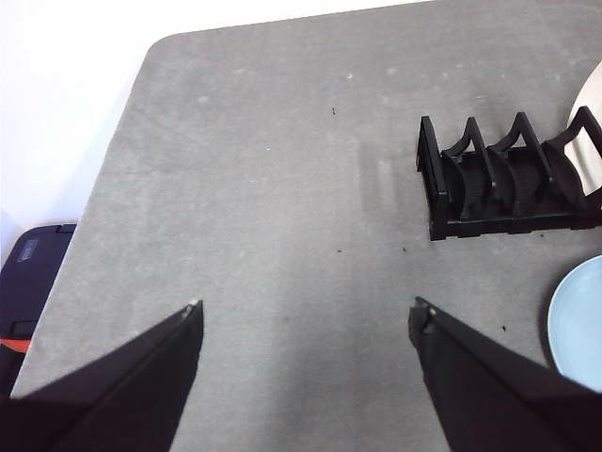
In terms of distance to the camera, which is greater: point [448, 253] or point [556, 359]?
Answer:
Comparing how far point [448, 253] and point [556, 359] are from the camera, the farther is point [448, 253].
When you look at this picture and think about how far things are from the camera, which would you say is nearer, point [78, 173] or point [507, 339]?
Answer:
Weighing point [78, 173] against point [507, 339] for camera distance, the nearer is point [507, 339].
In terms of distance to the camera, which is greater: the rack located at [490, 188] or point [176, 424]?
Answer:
Checking the rack located at [490, 188] against point [176, 424], the farther from the camera turns out to be the rack located at [490, 188].
